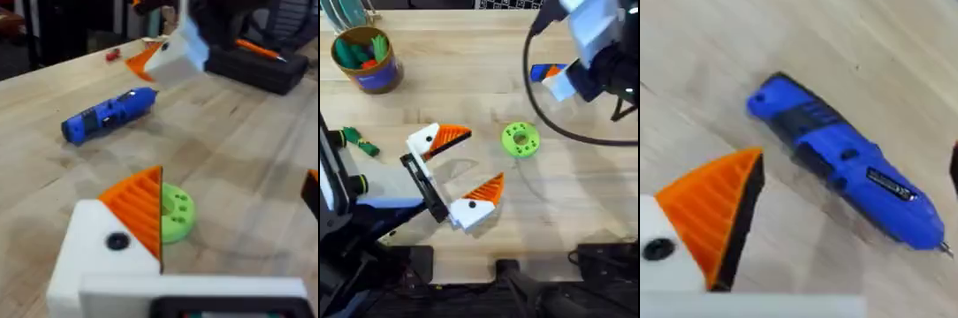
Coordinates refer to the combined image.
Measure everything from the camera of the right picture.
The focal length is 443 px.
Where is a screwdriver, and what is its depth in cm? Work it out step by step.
Position in the image: (846, 161)
Endpoints: (836, 192), (876, 143)
Span in pixels = √((876 - 836)² + (192 - 143)²) = 63 px
Physical span ≈ 5.3 cm
Depth = focal length × physical span / span in pixels = 443 × 5.3 / 63 = 37.3 cm
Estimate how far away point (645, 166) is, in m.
0.321
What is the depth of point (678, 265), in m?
0.114
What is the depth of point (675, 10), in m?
0.358
